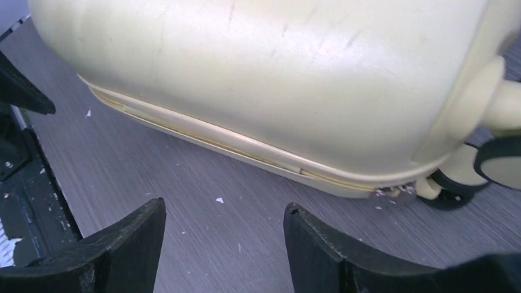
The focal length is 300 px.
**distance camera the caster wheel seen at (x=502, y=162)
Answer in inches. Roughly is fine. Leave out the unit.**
6

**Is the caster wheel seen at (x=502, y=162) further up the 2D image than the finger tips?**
yes

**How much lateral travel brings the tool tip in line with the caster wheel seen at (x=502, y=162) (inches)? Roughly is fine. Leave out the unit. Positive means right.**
6

